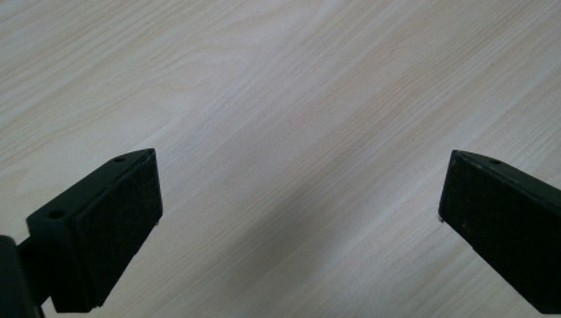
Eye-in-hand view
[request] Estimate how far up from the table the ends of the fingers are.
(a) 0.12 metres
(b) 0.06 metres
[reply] (b) 0.06 metres
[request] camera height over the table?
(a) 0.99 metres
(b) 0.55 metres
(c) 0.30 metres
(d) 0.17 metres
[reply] (d) 0.17 metres
